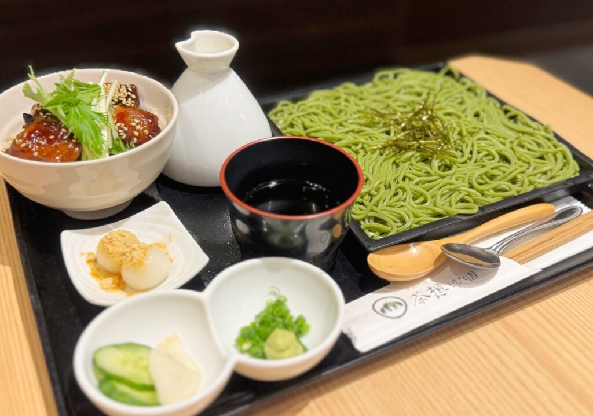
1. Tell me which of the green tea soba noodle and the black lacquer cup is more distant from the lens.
the green tea soba noodle
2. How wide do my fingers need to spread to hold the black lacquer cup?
approx. 83 mm
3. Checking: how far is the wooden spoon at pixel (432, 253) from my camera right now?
approx. 449 mm
